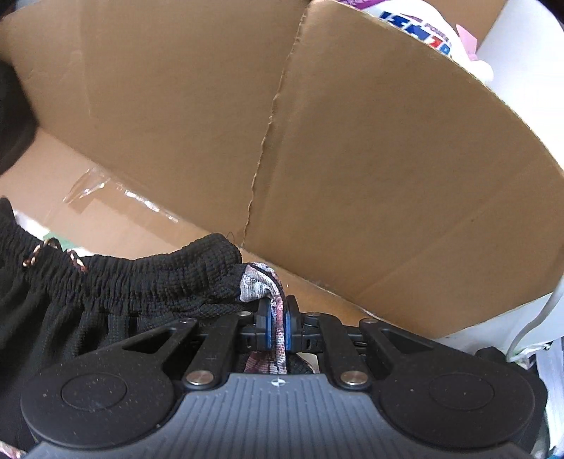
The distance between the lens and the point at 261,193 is eighteen centimetres.
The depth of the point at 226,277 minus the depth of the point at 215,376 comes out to ten centimetres.
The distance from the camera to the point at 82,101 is eighteen centimetres.
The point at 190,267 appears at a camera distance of sixteen centimetres.
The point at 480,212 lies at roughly eleven centimetres from the camera.
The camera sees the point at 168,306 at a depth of fifteen centimetres.
